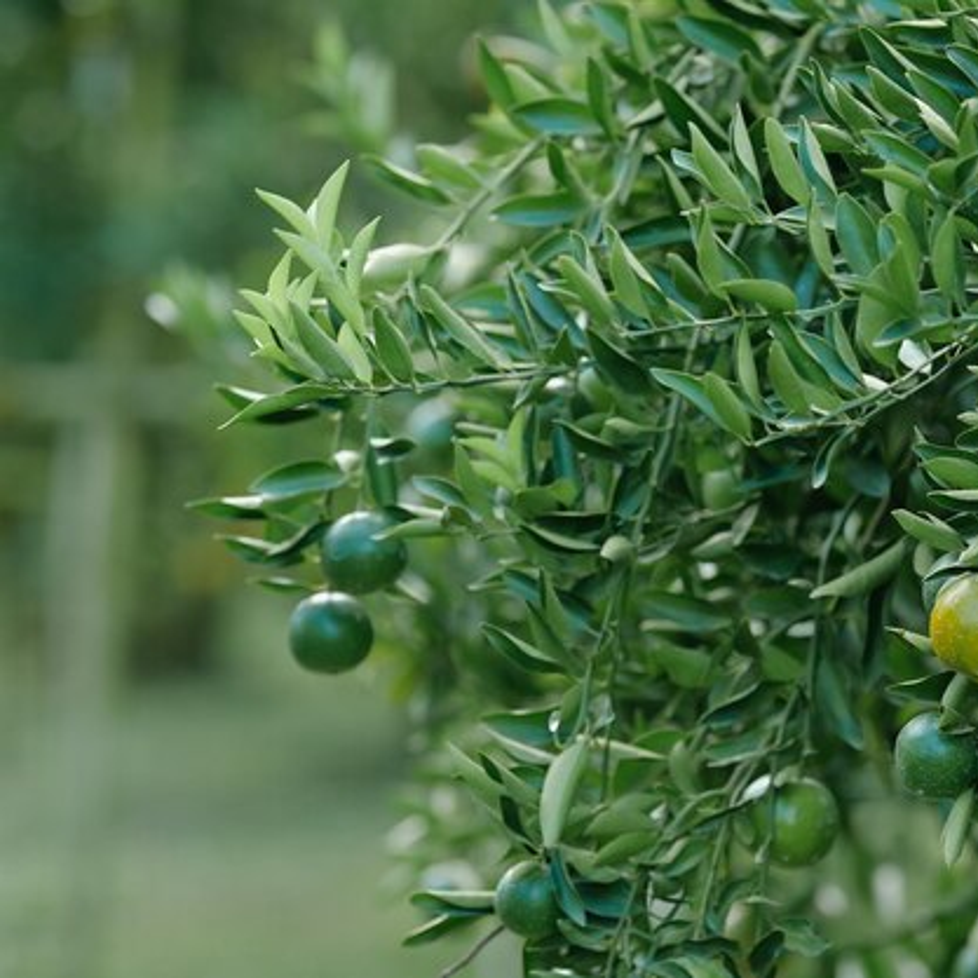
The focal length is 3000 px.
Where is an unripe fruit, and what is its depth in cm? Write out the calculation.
Pixel: (331, 632)
Edges: (291, 643), (371, 622)
Size in pixels = √((371 − 291)² + (643 − 622)²) = 83 px
Physical size ≈ 4.1 cm
Depth = focal length × physical size / size in pixels = 3000 × 4.1 / 83 = 148.2 cm
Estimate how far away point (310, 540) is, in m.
1.44
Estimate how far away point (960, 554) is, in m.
1.24
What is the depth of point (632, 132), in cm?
146.4
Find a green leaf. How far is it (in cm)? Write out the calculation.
Pixel: (864, 575)
Edges: (812, 599), (906, 552)
Size in pixels = √((906 − 812)² + (599 − 552)²) = 105 px
Physical size ≈ 4.7 cm
Depth = focal length × physical size / size in pixels = 3000 × 4.7 / 105 = 134.3 cm
